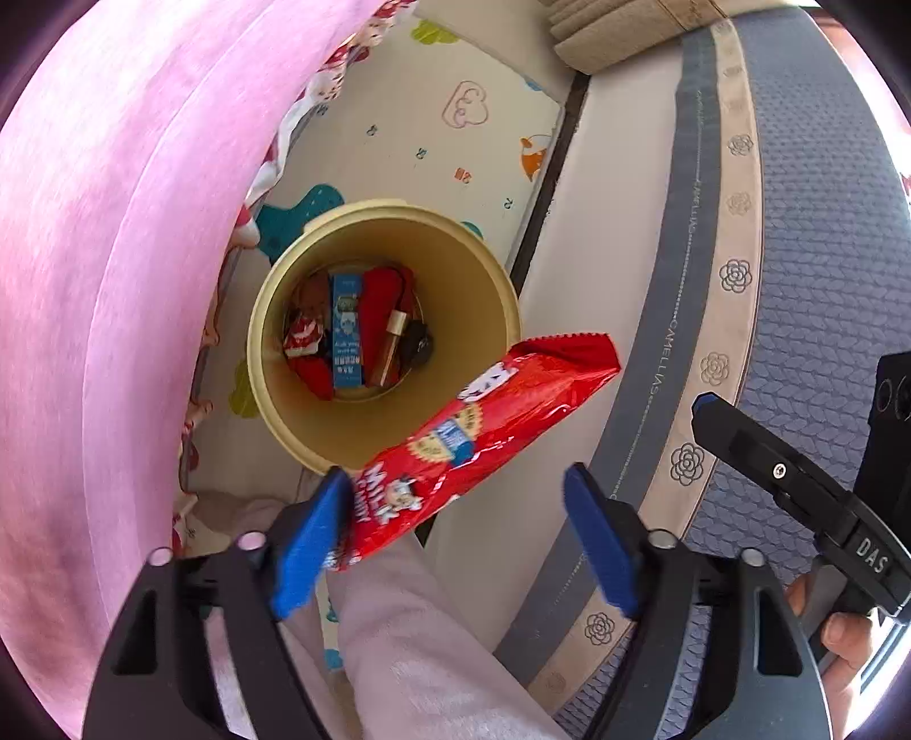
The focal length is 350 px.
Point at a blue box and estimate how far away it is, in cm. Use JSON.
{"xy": [345, 336], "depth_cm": 50.5}
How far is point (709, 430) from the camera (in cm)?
10.1
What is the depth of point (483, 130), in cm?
57.3
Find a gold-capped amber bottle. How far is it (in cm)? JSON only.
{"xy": [392, 347], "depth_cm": 53.1}
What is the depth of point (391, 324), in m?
0.516
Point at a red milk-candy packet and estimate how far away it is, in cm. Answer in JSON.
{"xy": [484, 438], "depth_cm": 10.4}
